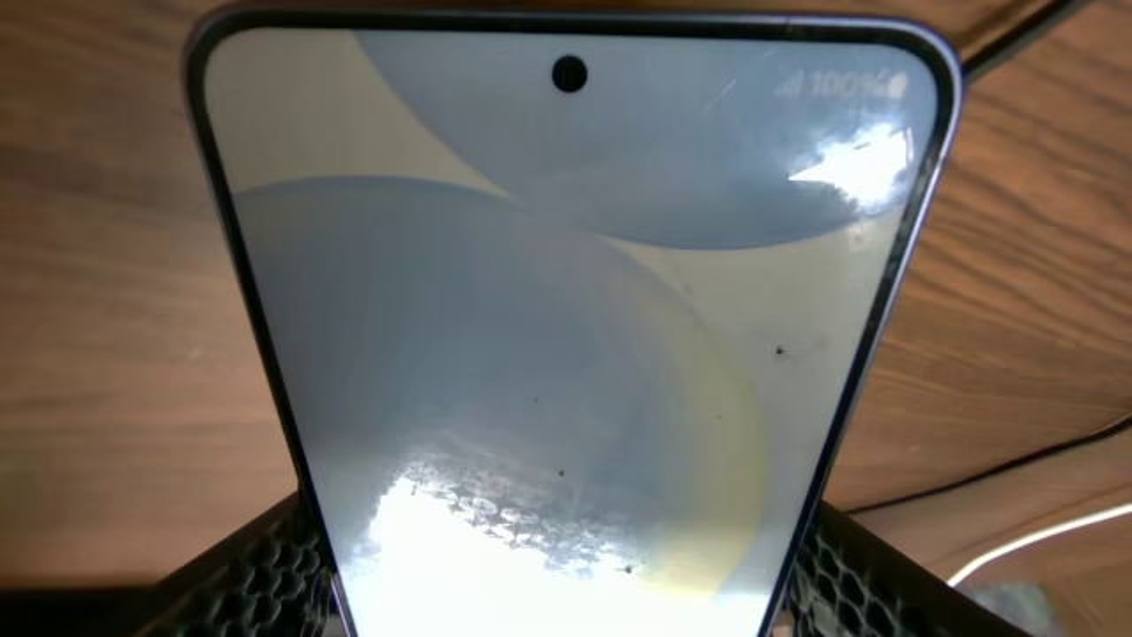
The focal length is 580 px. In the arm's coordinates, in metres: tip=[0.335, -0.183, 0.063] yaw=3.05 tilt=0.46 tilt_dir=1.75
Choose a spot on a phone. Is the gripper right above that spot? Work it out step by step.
Phone: pixel (572, 213)
Where the gripper would land: (561, 523)
Error right in the image ≈ 0.003 m
Error up in the image ≈ 0.054 m
Image right, in the arm's axes = (cos(yaw), sin(yaw)) = (cos(3.05), sin(3.05)) = (-0.996, 0.091)
Image up, in the arm's axes = (-sin(yaw), cos(yaw)) = (-0.091, -0.996)
Move = error right × image right + error up × image up = 0.003 × (-0.996, 0.091) + 0.054 × (-0.091, -0.996) = (-0.008, -0.054) m
Goal = tip + move = (0.335, -0.183) + (-0.008, -0.054) = (0.327, -0.237) m
Distance to move = √((-0.008)² + (-0.054)²) = 0.055 m
Lined up (within 0.02 m)? 0.055 ≥ 0.02, so no
